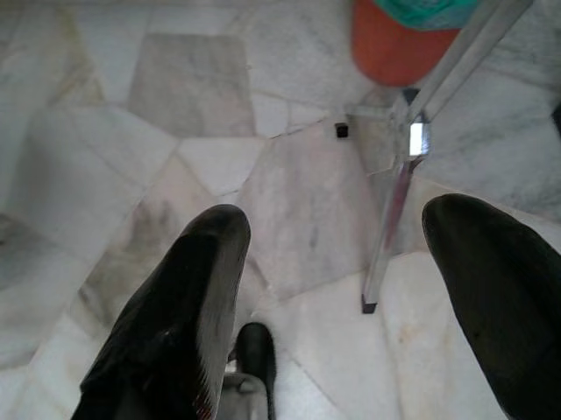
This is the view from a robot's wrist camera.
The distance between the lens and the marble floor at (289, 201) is 27.9 inches.
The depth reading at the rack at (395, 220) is 18.7 inches.
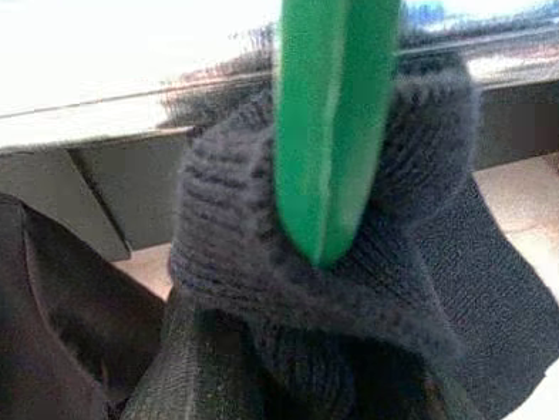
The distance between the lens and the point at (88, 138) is 3.4 inches.
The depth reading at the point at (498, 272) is 4.7 inches.
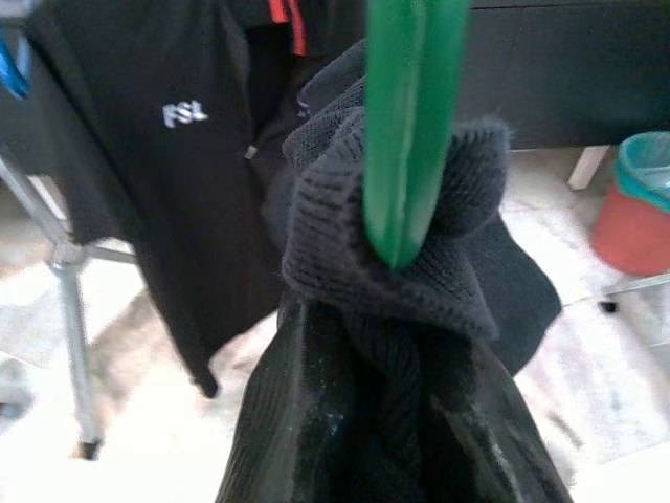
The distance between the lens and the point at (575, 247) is 42.3 inches.
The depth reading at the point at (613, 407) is 32.3 inches.
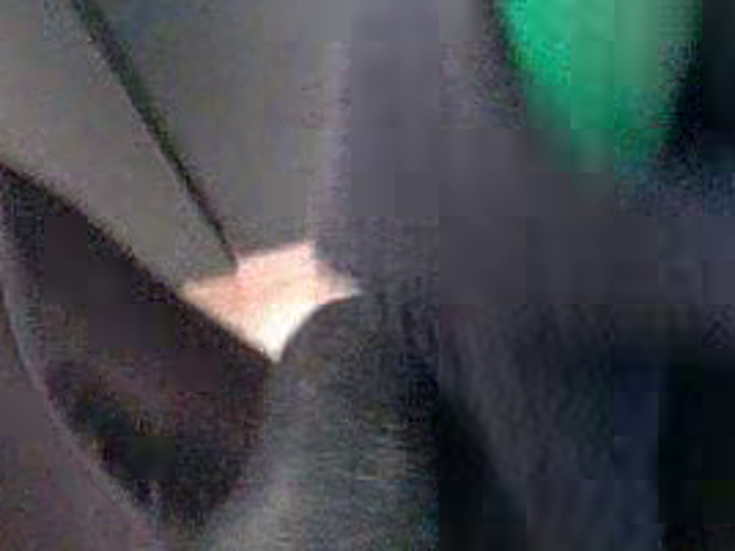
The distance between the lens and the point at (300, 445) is 2.5 inches.
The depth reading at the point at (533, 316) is 2.5 inches.
